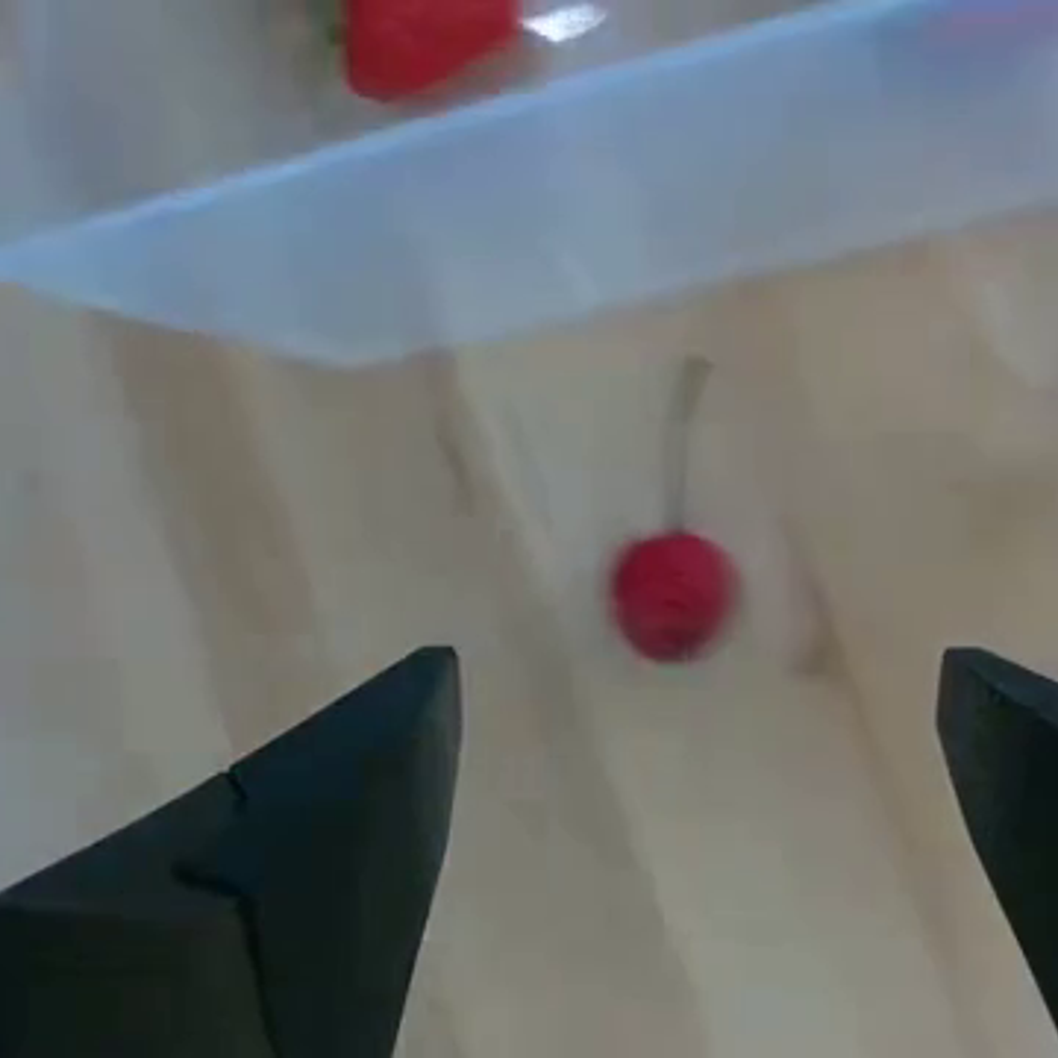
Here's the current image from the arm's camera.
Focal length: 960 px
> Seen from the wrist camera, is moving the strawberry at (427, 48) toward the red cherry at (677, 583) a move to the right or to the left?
Right.
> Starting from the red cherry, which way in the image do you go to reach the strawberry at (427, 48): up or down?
Up.
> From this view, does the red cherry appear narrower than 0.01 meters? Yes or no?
No.
